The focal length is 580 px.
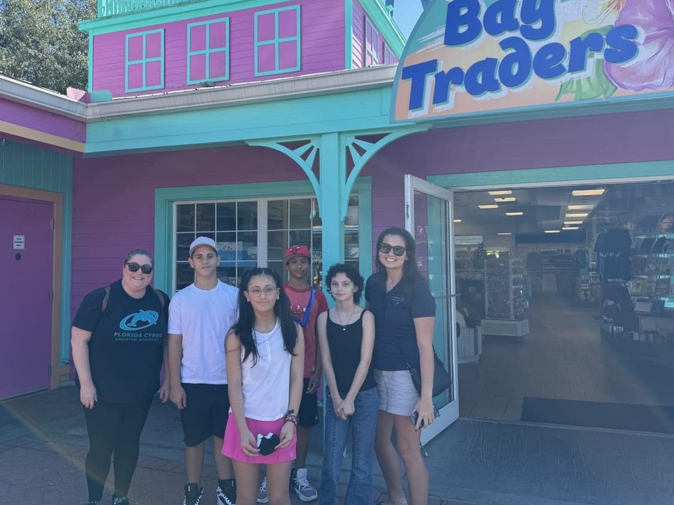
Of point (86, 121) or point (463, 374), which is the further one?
point (463, 374)

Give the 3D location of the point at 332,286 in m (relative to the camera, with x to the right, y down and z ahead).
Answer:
(-0.03, 0.18, 3.20)

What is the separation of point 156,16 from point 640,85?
9541mm

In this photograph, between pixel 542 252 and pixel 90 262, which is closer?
pixel 90 262

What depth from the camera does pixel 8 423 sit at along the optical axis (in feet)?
17.4

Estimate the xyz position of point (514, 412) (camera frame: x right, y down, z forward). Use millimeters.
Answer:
(1755, 1586, 5925)

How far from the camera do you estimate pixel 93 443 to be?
3335 mm

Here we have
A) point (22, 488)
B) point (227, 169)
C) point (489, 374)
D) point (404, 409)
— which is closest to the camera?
point (404, 409)

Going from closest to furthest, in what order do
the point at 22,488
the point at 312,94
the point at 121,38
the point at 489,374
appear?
the point at 22,488, the point at 312,94, the point at 489,374, the point at 121,38

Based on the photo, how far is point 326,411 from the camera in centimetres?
352

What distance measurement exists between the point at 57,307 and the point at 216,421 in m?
4.24

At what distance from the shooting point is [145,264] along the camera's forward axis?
3.29m

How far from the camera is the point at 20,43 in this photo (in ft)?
55.9

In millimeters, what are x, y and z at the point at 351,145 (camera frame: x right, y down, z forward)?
(117, -882, 4733)

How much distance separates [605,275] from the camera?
35.7 ft

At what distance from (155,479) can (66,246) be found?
3.82 meters

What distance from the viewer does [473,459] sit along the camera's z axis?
14.9ft

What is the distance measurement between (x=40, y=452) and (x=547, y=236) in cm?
1564

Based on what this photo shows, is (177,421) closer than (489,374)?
Yes

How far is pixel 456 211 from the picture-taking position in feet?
32.4

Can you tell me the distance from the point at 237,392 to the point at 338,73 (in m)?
2.83

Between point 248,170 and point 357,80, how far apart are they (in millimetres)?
2230

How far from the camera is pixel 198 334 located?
3347 millimetres
